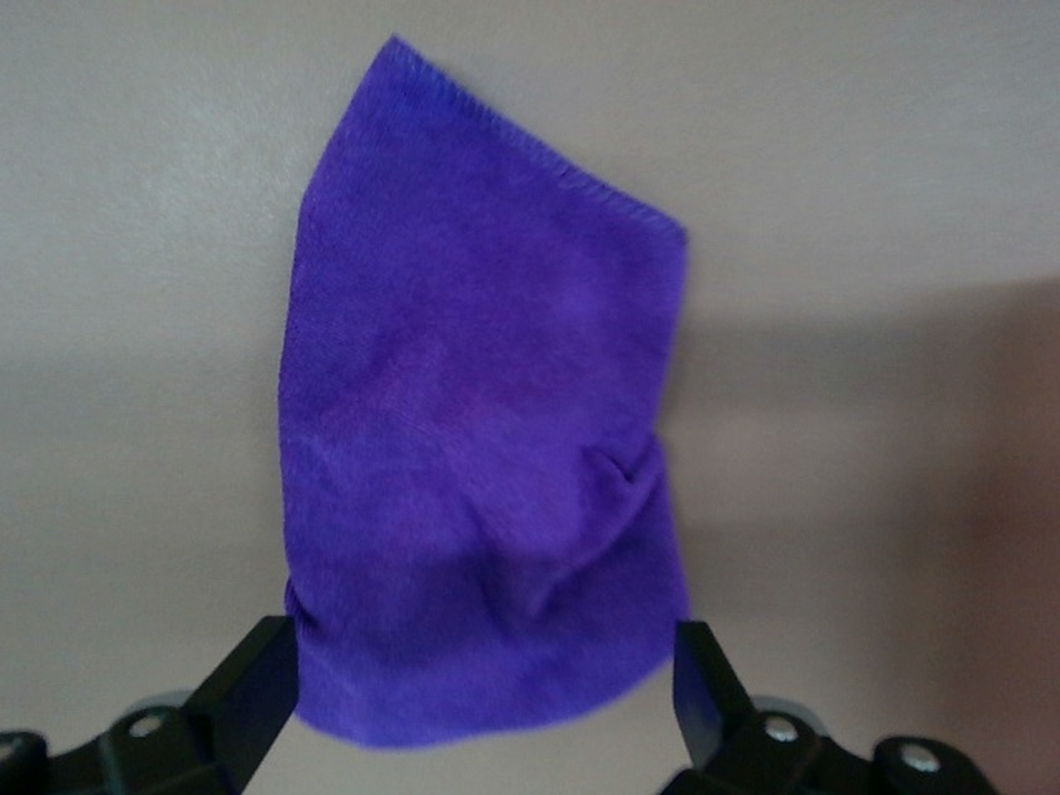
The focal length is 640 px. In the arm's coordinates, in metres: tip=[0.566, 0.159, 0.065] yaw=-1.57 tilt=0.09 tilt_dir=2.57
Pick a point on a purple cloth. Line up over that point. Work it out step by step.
Purple cloth: pixel (487, 583)
Spot straight below the gripper: (506, 556)
Offset right in the picture ~ -0.007 m
Offset up in the picture ~ -0.010 m
Picture right, in the arm's axes = (cos(yaw), sin(yaw)) = (cos(-1.57), sin(-1.57)) = (0.001, -1.000)
Picture up, in the arm's axes = (-sin(yaw), cos(yaw)) = (1.000, 0.001)
Move = offset right * picture right + offset up * picture up = -0.007 * (0.001, -1.000) + (-0.010) * (1.000, 0.001) = (-0.010, 0.007) m
Goal = tip + move = (0.566, 0.159) + (-0.010, 0.007) = (0.556, 0.166) m
Distance to move = sqrt((-0.010)**2 + 0.007**2) = 0.012 m
Already lined up (within 0.02 m)? 0.012 < 0.02, so yes
